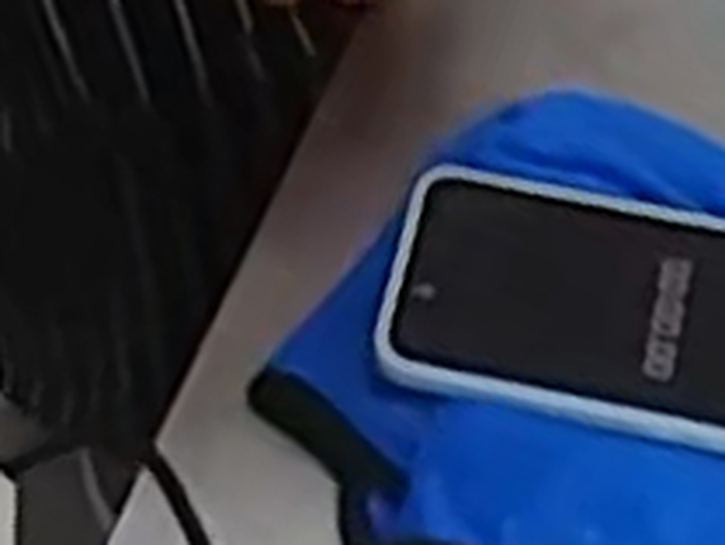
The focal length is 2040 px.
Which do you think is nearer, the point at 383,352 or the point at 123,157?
the point at 383,352

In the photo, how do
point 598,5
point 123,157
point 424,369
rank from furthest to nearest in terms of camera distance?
point 123,157 → point 598,5 → point 424,369

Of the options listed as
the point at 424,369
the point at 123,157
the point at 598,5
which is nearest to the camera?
the point at 424,369

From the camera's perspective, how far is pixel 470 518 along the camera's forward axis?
1.903ft

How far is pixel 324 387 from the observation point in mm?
611

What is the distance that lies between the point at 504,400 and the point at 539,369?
0.014 m

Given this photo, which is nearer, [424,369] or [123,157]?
[424,369]

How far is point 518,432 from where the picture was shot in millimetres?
590

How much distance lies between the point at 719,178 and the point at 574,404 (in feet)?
0.325

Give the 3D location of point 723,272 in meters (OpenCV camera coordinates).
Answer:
(0.109, 0.000, 0.615)

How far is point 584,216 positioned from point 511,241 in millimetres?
25

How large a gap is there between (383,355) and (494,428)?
0.039 metres

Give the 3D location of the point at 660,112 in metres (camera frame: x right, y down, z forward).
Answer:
(0.099, -0.053, 0.671)

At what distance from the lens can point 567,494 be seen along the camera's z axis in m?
0.583

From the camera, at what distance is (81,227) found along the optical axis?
2.927ft

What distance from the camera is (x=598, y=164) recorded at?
643mm

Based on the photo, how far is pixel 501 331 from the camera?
599 millimetres

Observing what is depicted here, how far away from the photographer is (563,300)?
610 mm

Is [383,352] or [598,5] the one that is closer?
[383,352]

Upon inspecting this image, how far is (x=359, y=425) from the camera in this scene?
0.603m

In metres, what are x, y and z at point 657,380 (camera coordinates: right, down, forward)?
(0.085, 0.031, 0.592)

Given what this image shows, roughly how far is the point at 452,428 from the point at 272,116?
32.1cm

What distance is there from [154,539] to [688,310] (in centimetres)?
17.2
